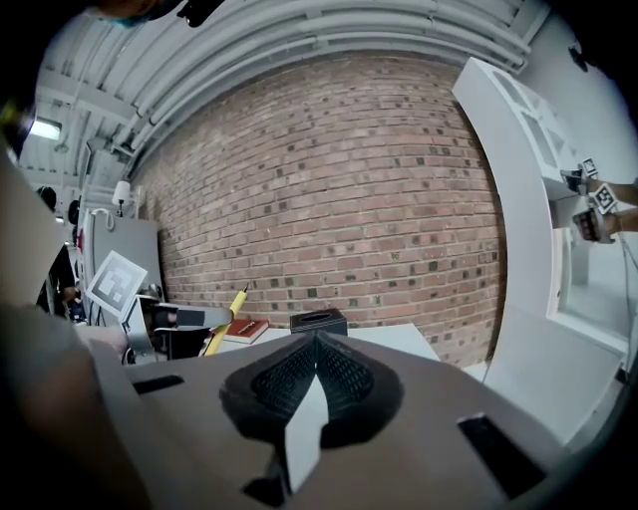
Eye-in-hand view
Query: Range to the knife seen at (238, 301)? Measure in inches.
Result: About 8.3 in.
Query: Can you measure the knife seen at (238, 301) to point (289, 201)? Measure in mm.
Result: About 539 mm.
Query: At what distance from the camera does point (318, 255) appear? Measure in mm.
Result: About 636 mm.
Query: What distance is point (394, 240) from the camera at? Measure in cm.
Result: About 57.5 cm.
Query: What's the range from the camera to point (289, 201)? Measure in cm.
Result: About 65.0 cm.
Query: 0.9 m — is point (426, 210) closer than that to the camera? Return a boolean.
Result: True
